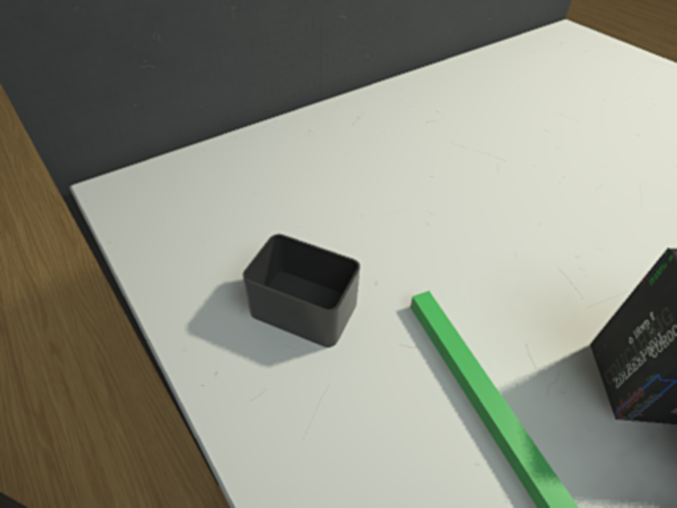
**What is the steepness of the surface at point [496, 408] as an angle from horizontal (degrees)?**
1

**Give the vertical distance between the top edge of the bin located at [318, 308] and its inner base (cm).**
4.1

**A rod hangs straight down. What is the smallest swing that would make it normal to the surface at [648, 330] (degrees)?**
90

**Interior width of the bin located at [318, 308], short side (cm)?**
4.6

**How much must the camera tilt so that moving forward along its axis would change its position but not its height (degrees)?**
47

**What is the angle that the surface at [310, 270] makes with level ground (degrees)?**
90

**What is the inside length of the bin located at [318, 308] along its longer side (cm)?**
6.7

